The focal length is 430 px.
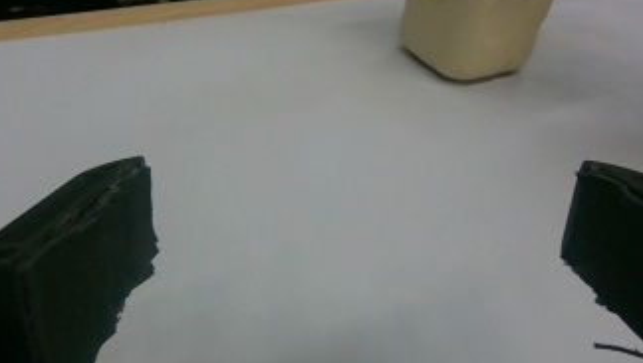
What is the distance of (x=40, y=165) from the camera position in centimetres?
21.8

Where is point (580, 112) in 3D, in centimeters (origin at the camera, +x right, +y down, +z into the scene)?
(17.8, -4.8, 29.4)

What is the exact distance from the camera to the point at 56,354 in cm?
6.2

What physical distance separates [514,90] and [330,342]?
237mm

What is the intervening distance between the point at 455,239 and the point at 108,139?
19.1 cm

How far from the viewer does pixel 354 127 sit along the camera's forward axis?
0.856ft

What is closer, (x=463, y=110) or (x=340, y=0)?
(x=463, y=110)

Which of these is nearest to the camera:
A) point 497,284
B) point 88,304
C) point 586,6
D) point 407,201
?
point 88,304

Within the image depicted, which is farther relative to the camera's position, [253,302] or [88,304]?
[253,302]

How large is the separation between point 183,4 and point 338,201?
330mm

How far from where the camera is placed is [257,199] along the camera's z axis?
0.694ft

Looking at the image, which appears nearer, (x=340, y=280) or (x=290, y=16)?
(x=340, y=280)

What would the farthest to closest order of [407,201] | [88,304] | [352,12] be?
1. [352,12]
2. [407,201]
3. [88,304]

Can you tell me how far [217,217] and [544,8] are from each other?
256mm

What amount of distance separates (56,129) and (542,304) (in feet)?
0.86

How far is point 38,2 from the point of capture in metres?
1.46

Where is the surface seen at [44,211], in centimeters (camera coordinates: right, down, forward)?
(-4.4, 0.5, 6.7)

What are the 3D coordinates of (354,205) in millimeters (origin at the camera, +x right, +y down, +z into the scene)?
(16, 12, 213)

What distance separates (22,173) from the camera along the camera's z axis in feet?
0.70

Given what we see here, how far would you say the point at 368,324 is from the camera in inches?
6.59

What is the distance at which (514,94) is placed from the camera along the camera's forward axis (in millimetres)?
304

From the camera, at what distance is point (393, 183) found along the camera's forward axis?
0.743ft

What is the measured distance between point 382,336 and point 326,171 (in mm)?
93
